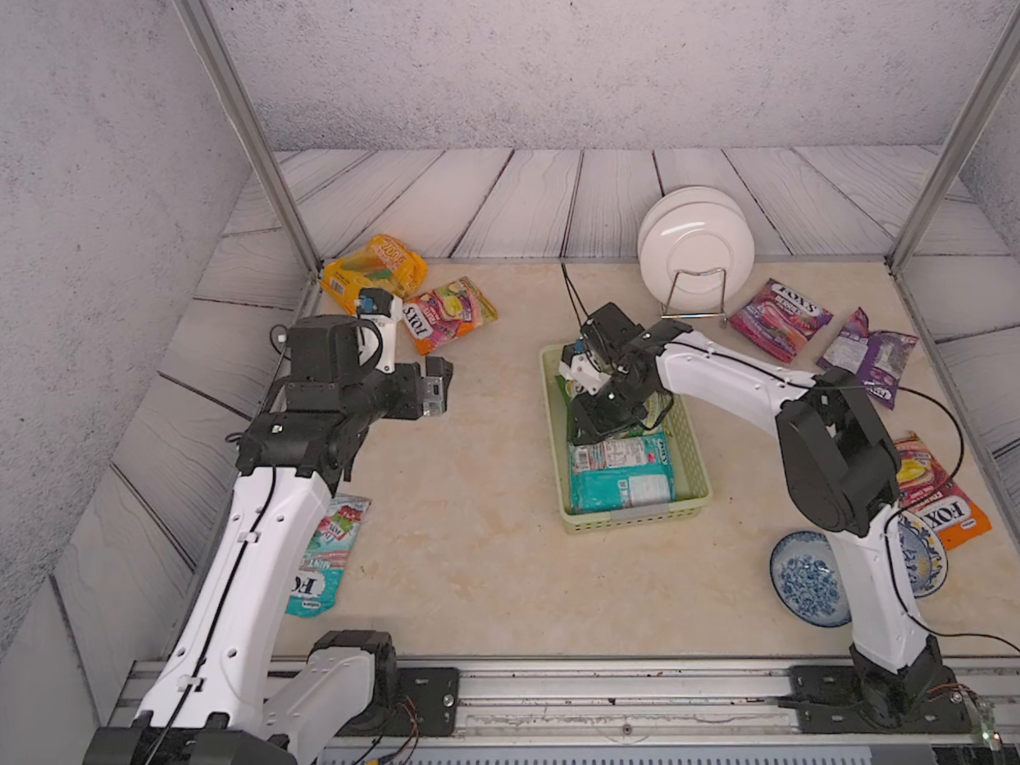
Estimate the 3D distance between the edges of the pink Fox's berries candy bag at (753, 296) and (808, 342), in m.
0.126
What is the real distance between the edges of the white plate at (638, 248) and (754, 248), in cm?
19.9
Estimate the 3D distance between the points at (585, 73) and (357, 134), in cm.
40.3
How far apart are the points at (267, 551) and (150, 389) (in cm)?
47.0
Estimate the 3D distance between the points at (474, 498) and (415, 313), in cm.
37.6
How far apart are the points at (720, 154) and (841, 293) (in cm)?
37.7
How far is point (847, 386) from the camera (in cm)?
56.7
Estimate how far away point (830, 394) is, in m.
0.592
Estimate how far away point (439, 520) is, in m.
0.900
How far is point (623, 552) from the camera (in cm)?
86.6
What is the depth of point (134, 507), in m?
0.768
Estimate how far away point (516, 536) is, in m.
0.886
